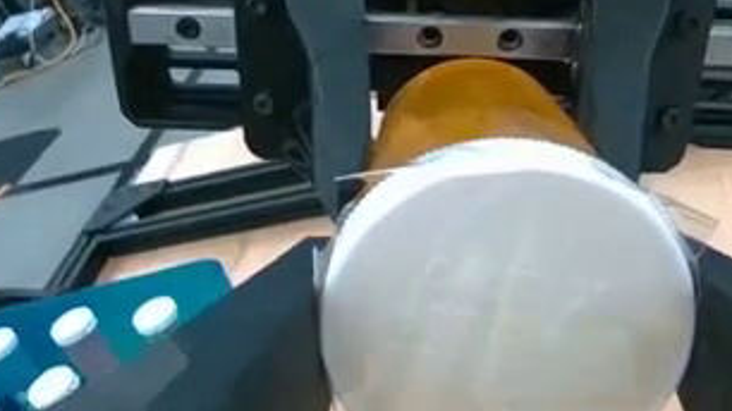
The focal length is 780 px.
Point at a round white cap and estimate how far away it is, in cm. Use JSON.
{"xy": [508, 290], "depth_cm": 8.8}
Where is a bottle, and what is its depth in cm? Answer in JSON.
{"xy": [77, 335], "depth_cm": 48.1}
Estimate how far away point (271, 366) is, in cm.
7.5
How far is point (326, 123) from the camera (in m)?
0.14
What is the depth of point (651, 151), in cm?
19.1
